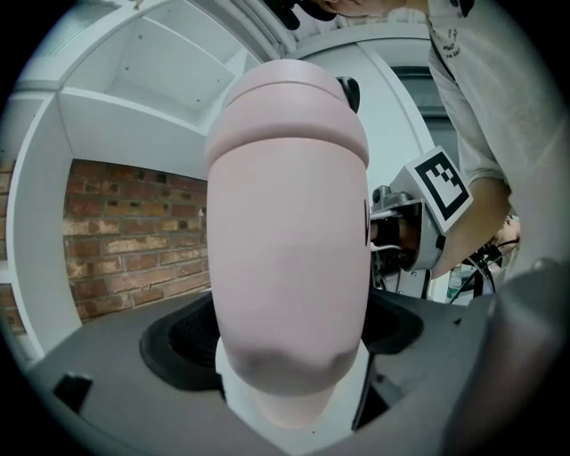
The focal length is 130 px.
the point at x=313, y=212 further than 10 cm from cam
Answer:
no
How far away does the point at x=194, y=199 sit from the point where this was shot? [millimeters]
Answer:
around 473 mm
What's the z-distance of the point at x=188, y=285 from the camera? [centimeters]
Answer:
around 41.2 cm
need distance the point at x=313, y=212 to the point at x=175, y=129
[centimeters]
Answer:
around 32.7 cm
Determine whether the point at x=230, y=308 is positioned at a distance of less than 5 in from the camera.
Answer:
yes
